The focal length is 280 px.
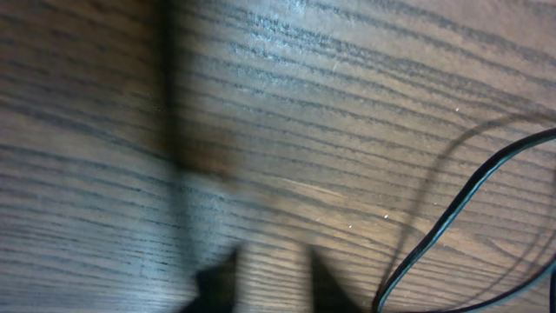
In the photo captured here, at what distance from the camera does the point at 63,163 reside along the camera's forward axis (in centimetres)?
8.9

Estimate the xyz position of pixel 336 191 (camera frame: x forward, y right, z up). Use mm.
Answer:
(124, 25, -15)

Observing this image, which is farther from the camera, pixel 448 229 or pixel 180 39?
pixel 448 229

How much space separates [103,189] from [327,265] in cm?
10.7

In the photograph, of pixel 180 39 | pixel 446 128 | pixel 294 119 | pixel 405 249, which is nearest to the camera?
pixel 180 39

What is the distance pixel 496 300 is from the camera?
0.212 m

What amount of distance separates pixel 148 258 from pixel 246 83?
3.17 inches

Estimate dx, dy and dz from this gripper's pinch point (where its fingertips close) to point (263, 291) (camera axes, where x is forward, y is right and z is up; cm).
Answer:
(4.5, -0.7, -3.3)

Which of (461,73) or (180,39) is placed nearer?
(180,39)

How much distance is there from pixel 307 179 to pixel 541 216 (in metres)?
0.169

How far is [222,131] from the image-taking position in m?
0.099

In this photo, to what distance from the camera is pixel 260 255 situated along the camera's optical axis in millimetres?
129

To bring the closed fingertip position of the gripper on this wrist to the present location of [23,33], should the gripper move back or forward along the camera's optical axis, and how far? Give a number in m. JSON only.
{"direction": "back", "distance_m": 0.022}

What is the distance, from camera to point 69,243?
4.01 inches

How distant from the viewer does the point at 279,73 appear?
95mm

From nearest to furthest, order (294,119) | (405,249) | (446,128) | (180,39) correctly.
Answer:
(180,39), (294,119), (446,128), (405,249)

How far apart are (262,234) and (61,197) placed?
0.247ft

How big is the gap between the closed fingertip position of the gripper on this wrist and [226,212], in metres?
0.030

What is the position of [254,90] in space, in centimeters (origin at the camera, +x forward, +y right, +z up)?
(9.6, -0.8, 2.2)

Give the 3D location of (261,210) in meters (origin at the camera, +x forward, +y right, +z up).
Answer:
(0.118, -0.007, -0.022)

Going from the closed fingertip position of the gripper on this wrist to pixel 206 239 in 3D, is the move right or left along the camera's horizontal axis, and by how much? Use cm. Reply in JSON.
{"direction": "left", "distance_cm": 2.9}

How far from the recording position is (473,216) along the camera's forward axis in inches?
6.26

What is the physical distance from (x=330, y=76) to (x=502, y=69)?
8.0 centimetres

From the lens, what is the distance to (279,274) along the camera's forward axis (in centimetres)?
13.7

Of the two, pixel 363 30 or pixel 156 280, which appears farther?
pixel 156 280

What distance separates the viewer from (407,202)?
13.9 centimetres

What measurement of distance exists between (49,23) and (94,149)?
1.45 inches
